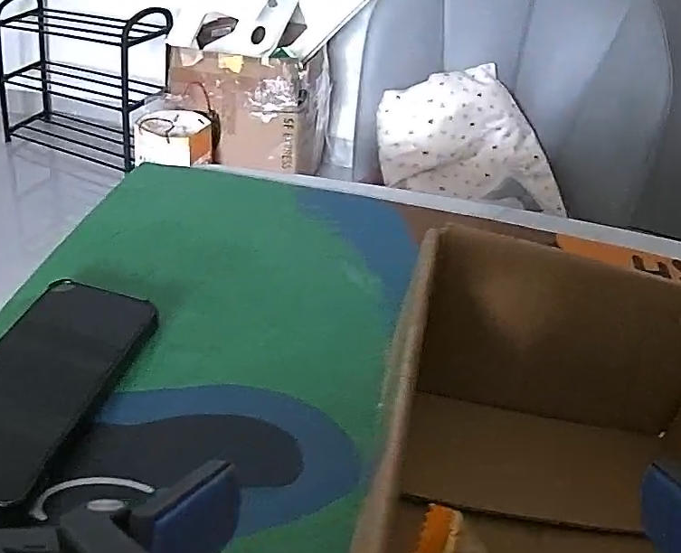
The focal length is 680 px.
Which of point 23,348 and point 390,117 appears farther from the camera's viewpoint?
point 390,117

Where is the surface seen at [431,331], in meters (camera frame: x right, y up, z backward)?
(0.044, -0.027, -0.325)

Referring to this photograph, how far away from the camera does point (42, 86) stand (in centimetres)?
221.4

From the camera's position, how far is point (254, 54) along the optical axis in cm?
173.5

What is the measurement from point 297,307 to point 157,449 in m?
0.133

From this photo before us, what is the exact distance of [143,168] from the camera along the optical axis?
538 mm

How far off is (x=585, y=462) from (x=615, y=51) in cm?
82.2

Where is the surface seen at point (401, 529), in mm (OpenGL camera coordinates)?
(24, -107, -271)

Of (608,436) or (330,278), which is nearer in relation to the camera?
(608,436)

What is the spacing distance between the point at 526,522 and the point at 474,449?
0.152ft

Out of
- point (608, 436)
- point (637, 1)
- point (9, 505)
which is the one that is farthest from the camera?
point (637, 1)

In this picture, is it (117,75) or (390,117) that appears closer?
(390,117)

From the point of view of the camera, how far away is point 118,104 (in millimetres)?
2126

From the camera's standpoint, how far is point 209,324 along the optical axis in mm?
390

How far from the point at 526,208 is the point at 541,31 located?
1.001 feet

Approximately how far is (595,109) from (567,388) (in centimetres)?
77.2

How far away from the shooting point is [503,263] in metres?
0.298

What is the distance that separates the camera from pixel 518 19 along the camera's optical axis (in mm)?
989

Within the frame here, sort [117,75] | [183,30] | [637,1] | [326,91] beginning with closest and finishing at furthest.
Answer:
[637,1] < [183,30] < [326,91] < [117,75]

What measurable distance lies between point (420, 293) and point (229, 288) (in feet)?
0.632

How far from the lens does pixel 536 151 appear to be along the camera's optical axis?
3.254 ft

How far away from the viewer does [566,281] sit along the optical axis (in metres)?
0.295

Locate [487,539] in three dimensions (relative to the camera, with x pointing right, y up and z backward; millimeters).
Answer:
(63, -116, -276)
